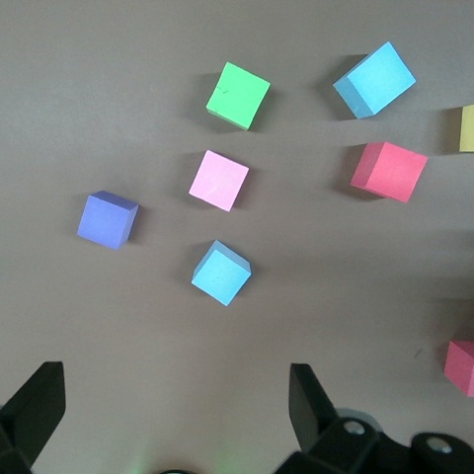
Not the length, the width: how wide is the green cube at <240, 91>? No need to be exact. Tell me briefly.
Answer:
About 6 cm across.
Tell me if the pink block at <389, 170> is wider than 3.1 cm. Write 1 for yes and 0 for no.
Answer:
1
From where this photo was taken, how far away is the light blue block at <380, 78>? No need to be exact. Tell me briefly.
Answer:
That's 46 cm.
